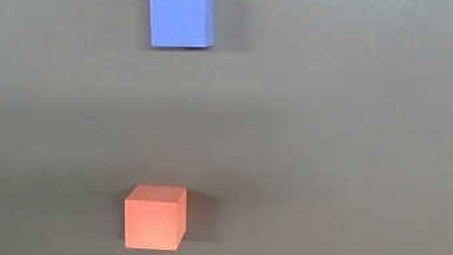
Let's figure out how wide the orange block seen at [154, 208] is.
about 0.070 m
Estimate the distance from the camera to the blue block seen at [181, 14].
about 0.567 m
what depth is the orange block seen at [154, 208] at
about 0.612 m
